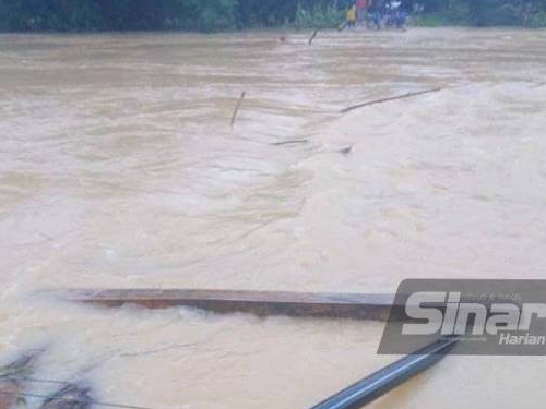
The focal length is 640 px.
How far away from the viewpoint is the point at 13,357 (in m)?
3.27

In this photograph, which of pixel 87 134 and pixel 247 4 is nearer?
pixel 87 134

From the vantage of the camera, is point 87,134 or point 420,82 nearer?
point 87,134

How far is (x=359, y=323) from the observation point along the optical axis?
3531 mm

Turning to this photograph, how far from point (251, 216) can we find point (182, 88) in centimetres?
779

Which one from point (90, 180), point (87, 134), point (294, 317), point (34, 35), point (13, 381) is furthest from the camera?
point (34, 35)

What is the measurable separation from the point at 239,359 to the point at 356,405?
2.92 ft

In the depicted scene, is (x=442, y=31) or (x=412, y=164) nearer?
(x=412, y=164)

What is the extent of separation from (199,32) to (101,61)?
14271 mm

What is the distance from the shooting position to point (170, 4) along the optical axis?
104ft

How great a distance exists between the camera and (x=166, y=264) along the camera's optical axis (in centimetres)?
438

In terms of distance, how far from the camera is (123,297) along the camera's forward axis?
375 centimetres

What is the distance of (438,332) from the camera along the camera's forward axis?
3.41 metres

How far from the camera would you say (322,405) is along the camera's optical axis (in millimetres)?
2452

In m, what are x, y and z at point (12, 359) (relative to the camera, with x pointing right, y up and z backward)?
(-1.32, -0.79, -3.24)

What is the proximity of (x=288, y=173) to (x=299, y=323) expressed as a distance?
3134 millimetres

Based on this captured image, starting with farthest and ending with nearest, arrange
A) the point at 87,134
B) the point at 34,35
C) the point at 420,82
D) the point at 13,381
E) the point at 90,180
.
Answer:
the point at 34,35 > the point at 420,82 > the point at 87,134 > the point at 90,180 > the point at 13,381

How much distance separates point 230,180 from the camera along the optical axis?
6317 mm

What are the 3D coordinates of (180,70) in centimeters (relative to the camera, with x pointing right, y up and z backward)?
(-225, 327, -1561)

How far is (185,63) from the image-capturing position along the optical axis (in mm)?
17206

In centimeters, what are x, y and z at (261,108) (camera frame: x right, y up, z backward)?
(-18, 155, -1031)

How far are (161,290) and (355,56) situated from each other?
1627 cm

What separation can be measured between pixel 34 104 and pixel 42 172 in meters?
4.76
